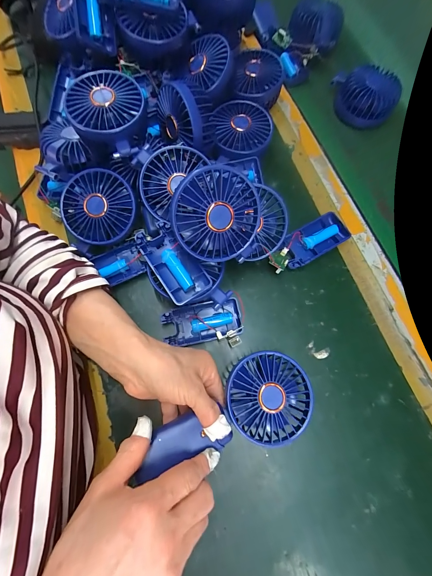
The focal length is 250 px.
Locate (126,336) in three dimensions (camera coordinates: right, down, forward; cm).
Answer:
(-7.8, 4.2, 21.7)

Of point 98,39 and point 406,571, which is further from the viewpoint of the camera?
point 98,39

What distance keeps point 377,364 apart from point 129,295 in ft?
1.03

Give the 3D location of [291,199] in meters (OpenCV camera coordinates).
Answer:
(0.109, -0.127, 0.357)

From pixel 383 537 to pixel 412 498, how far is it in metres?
0.05

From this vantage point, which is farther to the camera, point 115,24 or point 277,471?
point 115,24

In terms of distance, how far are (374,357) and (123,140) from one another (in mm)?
390

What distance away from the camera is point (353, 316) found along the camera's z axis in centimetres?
31.2

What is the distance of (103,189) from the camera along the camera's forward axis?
0.30m

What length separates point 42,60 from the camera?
42.8cm

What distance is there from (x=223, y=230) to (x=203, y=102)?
17.4 centimetres

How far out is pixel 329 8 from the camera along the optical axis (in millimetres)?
407

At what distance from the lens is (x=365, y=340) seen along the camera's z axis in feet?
1.00

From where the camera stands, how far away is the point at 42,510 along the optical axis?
164 mm

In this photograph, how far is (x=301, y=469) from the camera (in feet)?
0.88

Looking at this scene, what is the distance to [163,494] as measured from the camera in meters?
0.17

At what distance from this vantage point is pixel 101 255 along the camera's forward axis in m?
0.31

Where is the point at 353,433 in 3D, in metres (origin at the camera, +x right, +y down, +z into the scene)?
(0.156, 0.164, 0.281)

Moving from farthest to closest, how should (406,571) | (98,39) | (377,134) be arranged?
(377,134) → (98,39) → (406,571)

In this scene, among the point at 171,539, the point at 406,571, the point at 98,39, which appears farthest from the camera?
the point at 98,39

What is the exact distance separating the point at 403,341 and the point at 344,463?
158 mm

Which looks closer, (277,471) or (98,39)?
(277,471)

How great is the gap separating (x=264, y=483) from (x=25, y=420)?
0.771ft
